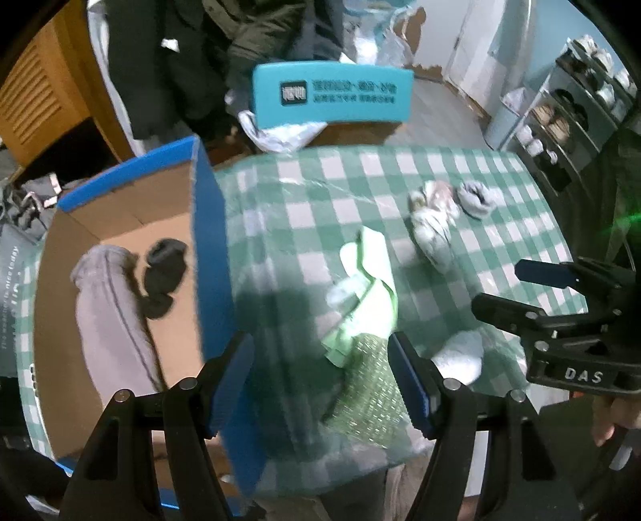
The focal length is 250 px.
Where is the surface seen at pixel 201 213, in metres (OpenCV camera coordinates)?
(-0.094, -0.046, 0.177)

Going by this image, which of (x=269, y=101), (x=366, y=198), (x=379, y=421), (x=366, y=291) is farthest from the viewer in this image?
(x=269, y=101)

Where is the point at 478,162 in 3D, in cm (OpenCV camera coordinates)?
(30.1, -20.1, 35.8)

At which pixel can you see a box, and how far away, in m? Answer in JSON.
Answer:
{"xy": [208, 241], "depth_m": 0.188}

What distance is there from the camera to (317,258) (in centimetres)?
27.1

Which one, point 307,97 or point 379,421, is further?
point 307,97

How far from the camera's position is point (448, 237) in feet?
0.896

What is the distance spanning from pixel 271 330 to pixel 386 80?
0.519 m

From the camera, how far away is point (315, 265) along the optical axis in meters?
0.267

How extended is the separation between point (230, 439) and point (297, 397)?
98 mm

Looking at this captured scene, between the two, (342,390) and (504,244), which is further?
(504,244)

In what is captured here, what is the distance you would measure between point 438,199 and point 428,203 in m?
0.015

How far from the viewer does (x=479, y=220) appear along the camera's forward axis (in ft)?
1.085

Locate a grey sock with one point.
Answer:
[108,321]

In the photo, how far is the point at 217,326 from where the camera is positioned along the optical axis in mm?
163

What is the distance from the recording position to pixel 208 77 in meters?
0.350

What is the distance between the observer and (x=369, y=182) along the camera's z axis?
1.059 feet

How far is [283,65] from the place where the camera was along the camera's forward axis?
327 millimetres

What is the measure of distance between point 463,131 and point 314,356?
1406mm
